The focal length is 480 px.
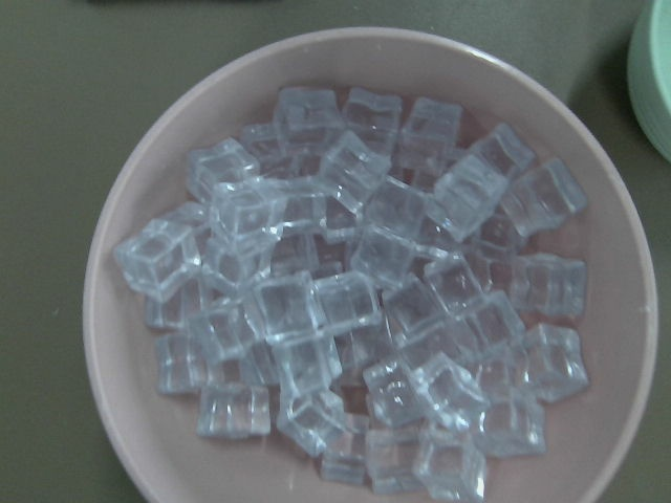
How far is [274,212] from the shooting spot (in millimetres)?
204

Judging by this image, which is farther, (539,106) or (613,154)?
(613,154)

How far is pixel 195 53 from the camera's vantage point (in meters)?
0.276

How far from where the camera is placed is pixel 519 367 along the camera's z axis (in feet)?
0.657

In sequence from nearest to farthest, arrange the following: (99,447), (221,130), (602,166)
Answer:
1. (602,166)
2. (221,130)
3. (99,447)

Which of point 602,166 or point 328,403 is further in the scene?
point 328,403

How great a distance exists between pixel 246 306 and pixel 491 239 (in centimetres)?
10.7

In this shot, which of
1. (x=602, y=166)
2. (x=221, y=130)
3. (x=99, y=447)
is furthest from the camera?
(x=99, y=447)

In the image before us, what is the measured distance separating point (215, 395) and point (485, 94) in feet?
0.544

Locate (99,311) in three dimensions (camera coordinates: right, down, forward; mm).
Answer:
(-85, 22, 173)

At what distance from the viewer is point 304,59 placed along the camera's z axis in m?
0.182

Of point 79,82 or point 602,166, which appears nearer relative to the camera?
point 602,166

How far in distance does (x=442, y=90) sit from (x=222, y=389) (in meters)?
0.155

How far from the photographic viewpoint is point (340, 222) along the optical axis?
210 mm

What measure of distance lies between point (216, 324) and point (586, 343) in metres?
0.151

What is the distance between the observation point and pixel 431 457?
0.203m

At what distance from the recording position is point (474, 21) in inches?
10.77

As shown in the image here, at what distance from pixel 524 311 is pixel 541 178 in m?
0.055

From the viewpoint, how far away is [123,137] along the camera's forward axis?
0.275 m

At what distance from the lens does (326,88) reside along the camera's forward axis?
0.665 ft

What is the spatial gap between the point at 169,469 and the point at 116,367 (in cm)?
4.5

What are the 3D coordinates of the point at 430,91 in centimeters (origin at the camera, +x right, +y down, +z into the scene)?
(3.8, -6.5, 19.9)

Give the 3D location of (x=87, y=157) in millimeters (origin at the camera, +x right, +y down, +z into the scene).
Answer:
(-141, -52, 274)
